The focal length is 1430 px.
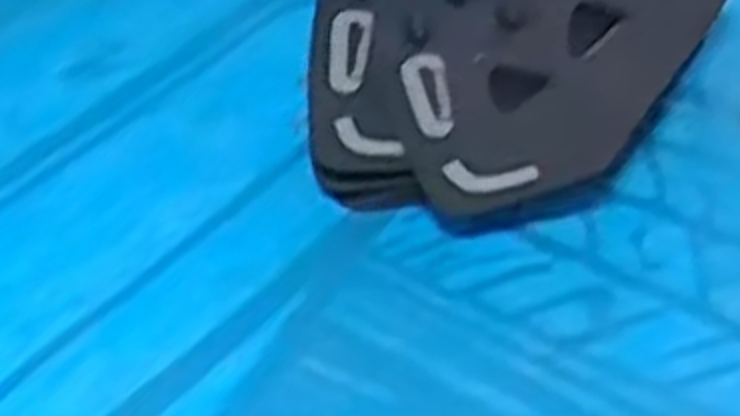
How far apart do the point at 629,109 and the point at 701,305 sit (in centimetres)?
10.5

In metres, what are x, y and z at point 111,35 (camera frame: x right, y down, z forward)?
(-0.128, -0.085, 0.712)

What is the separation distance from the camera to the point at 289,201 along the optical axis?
56.3 cm

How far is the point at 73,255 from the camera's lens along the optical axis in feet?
1.841

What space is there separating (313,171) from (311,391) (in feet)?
0.384

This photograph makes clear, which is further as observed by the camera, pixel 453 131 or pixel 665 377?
pixel 453 131

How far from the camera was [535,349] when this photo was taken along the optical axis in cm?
48.3

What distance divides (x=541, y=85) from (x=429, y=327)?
0.384ft

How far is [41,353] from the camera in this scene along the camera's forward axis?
1.702ft

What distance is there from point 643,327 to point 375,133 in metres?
0.136

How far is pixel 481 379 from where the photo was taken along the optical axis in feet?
1.557

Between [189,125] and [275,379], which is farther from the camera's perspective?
[189,125]

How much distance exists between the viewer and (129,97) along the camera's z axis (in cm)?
65.2

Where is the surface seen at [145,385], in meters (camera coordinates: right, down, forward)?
(-0.077, 0.060, 0.488)

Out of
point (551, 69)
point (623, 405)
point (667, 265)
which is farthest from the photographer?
point (551, 69)

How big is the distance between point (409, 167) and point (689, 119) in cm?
12.2

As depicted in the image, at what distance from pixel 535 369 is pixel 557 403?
1.8 centimetres

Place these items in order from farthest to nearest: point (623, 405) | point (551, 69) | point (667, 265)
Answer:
point (551, 69)
point (667, 265)
point (623, 405)

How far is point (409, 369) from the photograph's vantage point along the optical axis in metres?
0.485

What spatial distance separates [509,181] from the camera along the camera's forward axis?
537mm

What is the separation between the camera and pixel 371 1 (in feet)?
1.964

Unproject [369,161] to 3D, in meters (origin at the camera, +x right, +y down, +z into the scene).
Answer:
(0.000, -0.018, 0.558)
